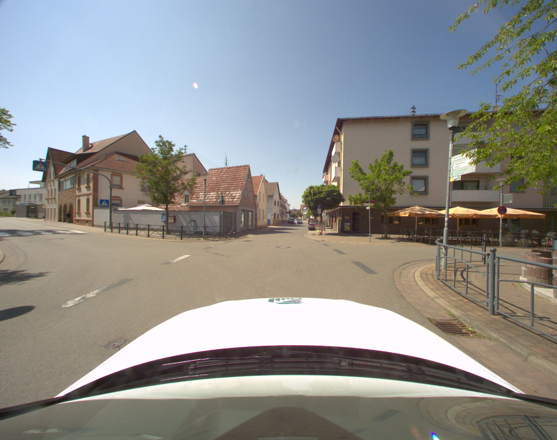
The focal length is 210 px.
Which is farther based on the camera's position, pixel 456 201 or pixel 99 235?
pixel 456 201

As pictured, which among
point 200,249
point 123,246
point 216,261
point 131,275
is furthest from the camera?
point 123,246

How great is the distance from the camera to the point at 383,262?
7.43m

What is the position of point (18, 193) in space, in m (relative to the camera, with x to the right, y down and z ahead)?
(-72.26, -6.91, 56.97)

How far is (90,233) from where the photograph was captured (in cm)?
1853

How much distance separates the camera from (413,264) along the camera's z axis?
24.1 feet

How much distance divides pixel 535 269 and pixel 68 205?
4637cm

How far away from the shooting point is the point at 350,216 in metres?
22.6

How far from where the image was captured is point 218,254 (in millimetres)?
8419

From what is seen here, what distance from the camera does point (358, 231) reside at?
74.0 ft

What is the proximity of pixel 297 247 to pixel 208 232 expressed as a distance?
31.6 ft

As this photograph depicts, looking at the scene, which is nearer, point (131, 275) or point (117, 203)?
point (131, 275)

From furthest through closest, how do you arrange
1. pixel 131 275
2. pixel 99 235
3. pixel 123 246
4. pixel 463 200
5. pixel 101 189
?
pixel 101 189 > pixel 463 200 > pixel 99 235 > pixel 123 246 > pixel 131 275

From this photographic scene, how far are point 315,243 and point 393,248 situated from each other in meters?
4.46

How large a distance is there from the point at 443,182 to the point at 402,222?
560 centimetres

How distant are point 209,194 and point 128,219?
8092 millimetres

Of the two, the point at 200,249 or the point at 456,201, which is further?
the point at 456,201

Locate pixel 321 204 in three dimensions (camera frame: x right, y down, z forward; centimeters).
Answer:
(375, -135, 2020)

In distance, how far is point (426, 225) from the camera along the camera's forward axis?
21603 mm

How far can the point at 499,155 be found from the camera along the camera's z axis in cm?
511

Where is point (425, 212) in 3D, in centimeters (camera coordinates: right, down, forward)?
(1015, -44, 1476)

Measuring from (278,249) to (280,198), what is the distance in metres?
40.1

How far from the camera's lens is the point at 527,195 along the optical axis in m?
20.4
